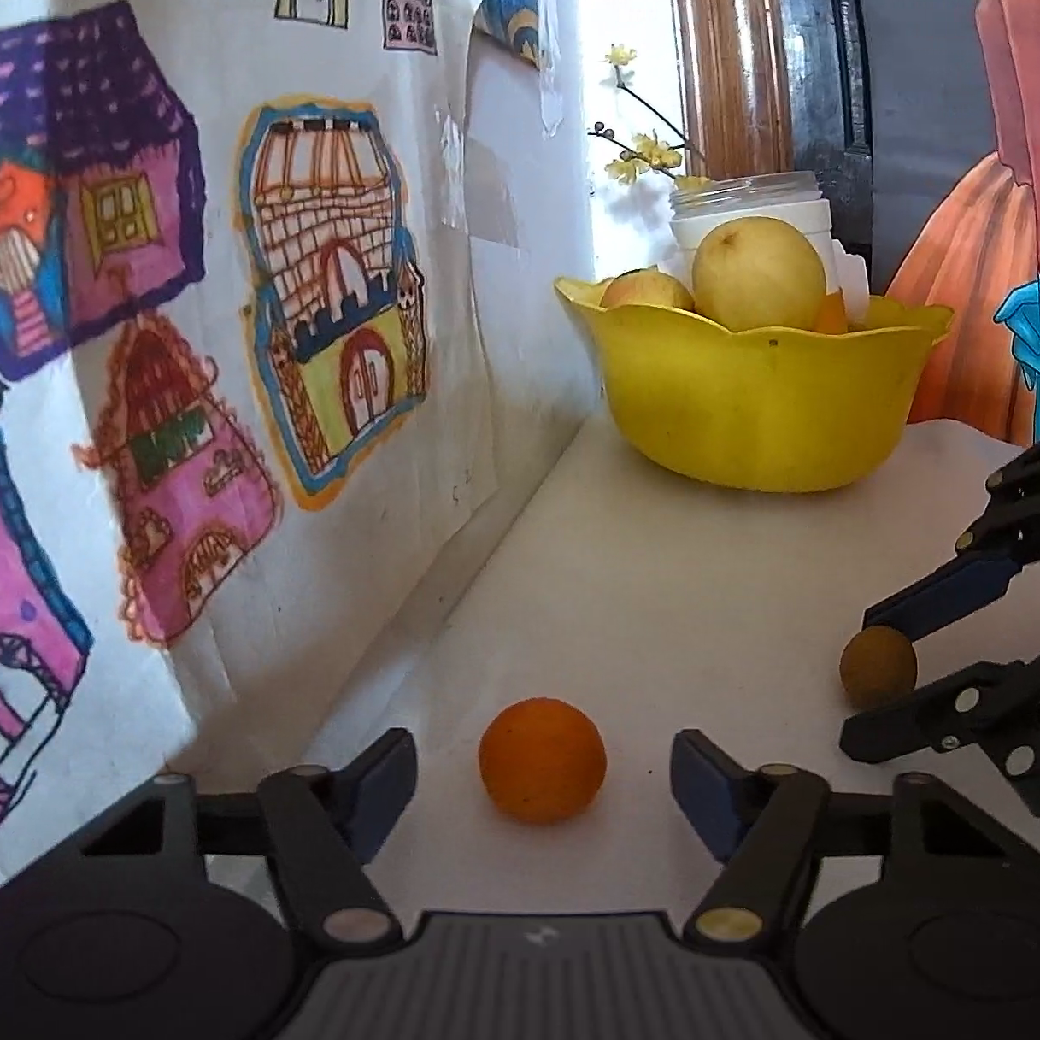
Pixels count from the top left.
<question>Compared with the small orange fruit at (543, 760), which side is the pale yellow fruit at (757, 270) on in the image, left or right?</question>
<answer>right</answer>
<question>Hey, can you tell me if the small orange fruit at (543, 760) is wider than 1.4 cm? (Y/N)</question>
<answer>Y</answer>
<question>With the gripper camera fixed, should the yellow bowl at (776, 409) be shifted right or left to centre it horizontally?</question>
<answer>left</answer>
